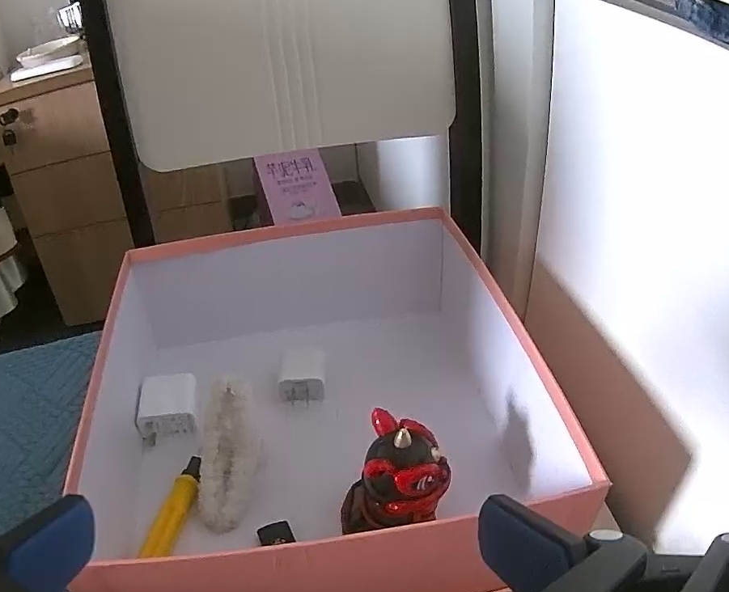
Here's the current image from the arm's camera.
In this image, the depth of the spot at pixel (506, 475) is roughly 45.3 centimetres.
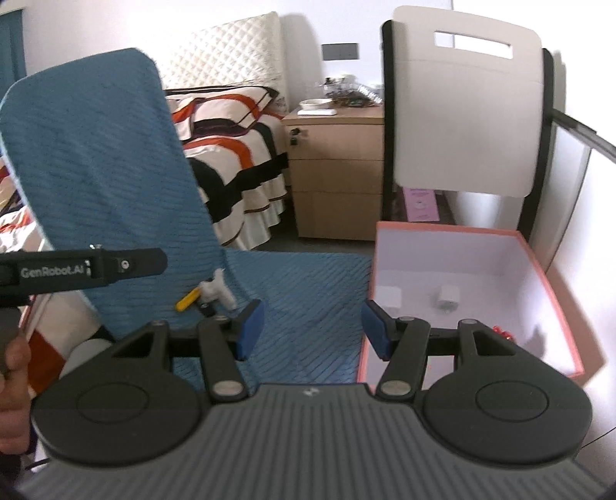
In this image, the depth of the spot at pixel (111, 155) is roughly 38.2 centimetres.
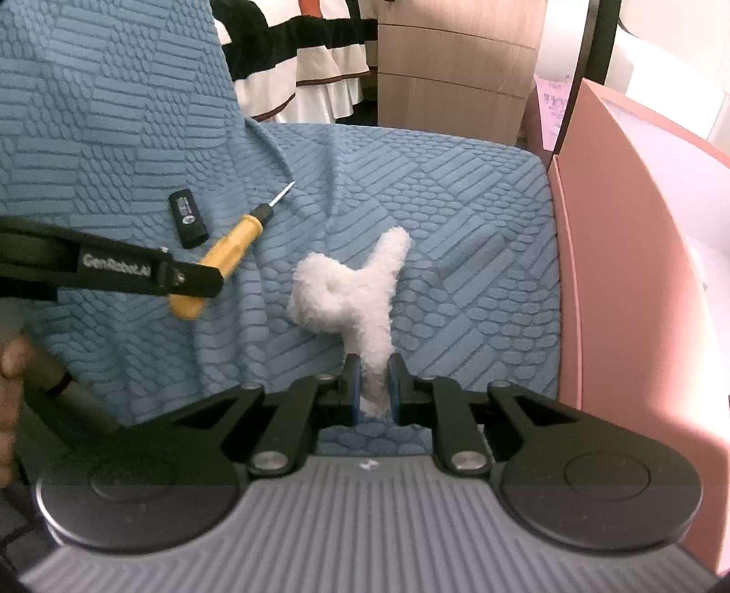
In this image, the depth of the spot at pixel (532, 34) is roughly 57.4 centimetres.
